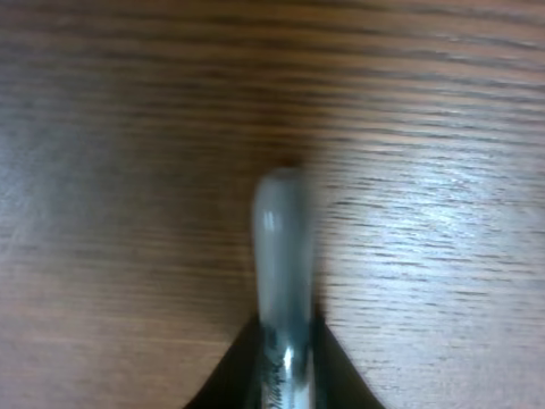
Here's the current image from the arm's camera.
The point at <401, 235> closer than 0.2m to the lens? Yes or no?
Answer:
yes
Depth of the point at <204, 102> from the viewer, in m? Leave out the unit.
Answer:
0.063
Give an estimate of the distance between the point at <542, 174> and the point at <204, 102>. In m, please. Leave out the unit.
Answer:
0.064
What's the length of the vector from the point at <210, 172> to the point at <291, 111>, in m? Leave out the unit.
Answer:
0.019
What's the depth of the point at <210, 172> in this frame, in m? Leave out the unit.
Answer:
0.071
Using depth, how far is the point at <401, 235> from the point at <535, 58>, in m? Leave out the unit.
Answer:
0.039
